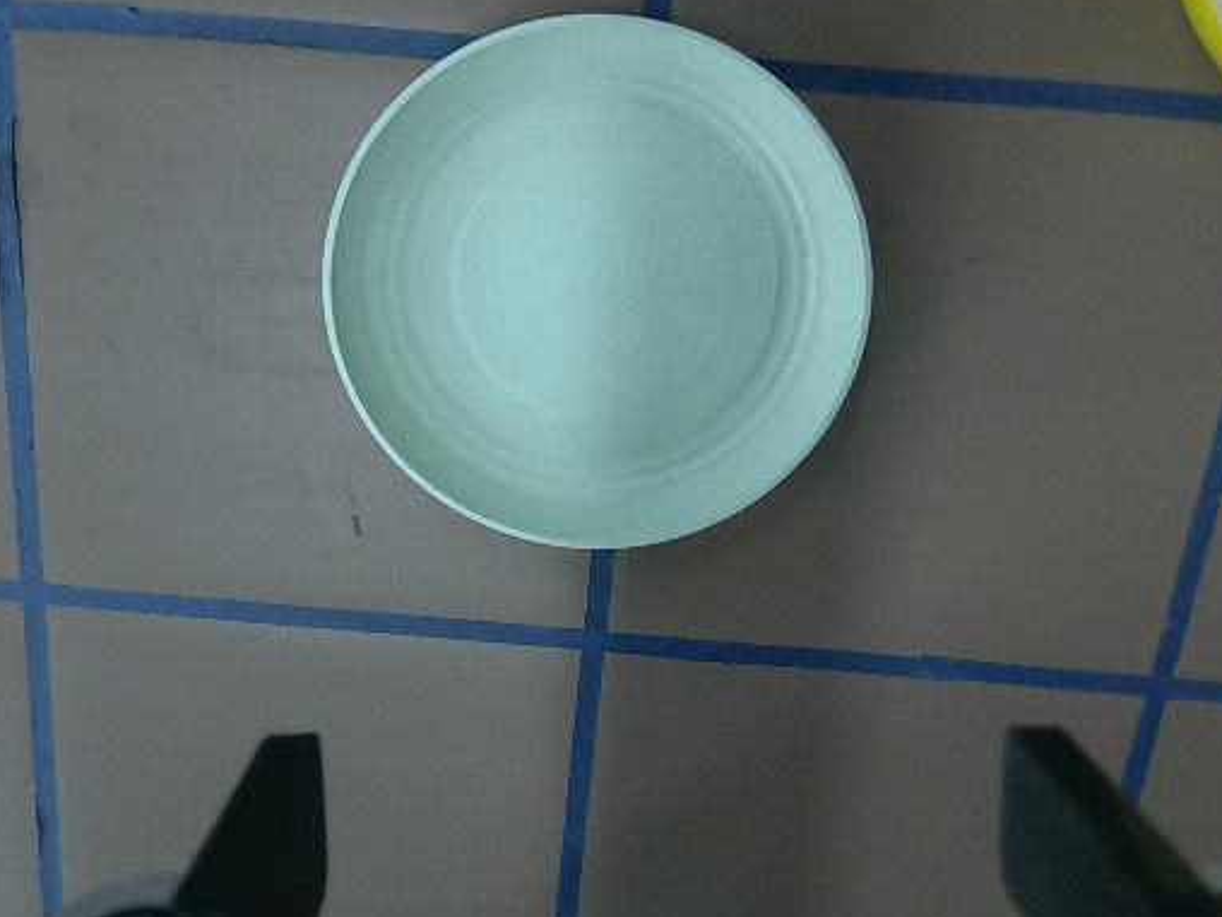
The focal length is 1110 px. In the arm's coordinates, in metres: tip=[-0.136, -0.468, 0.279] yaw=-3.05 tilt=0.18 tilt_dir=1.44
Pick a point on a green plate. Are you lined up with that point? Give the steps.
Green plate: pixel (597, 277)
Spot straight below the gripper: (630, 307)
Error right in the picture ≈ -0.013 m
Error up in the picture ≈ 0.012 m
Picture right, in the arm's axes = (cos(yaw), sin(yaw)) = (cos(-3.05), sin(-3.05)) = (-0.996, -0.091)
Picture up, in the arm's axes = (-sin(yaw), cos(yaw)) = (0.091, -0.996)
Move = error right * picture right + error up * picture up = -0.013 * (-0.996, -0.091) + 0.012 * (0.091, -0.996) = (0.014, -0.011) m
Goal = tip + move = (-0.136, -0.468) + (0.014, -0.011) = (-0.122, -0.479) m
Length of the move = sqrt(0.014^2 + (-0.011)^2) = 0.018 m
Lined up (within 0.02 m)? 0.018 < 0.02, so yes
